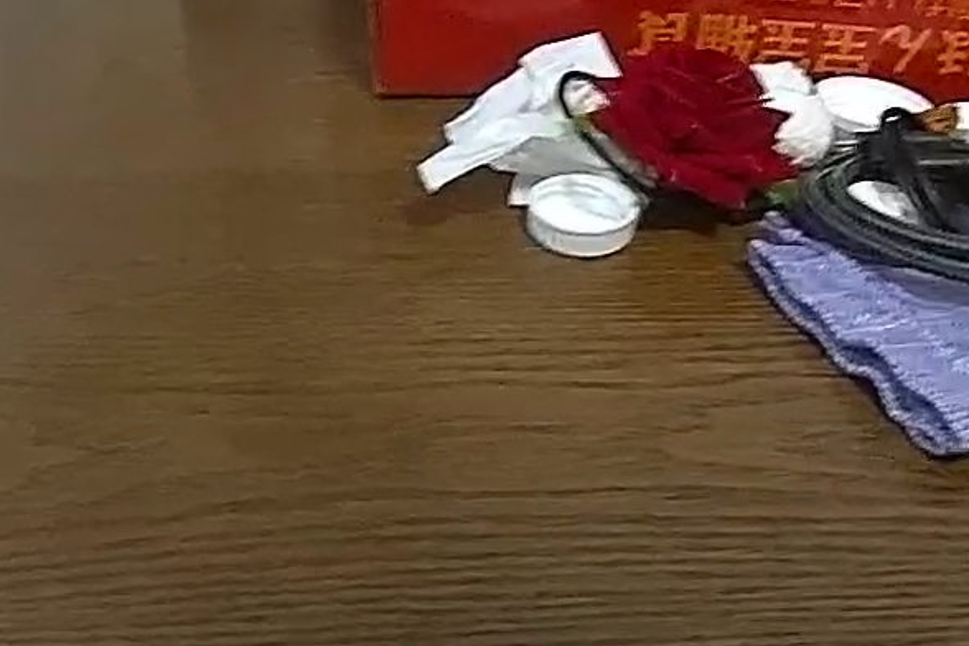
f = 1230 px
The depth of the red rose is 12.9 inches.
Measured across, the red rose comes to 2.1 inches.
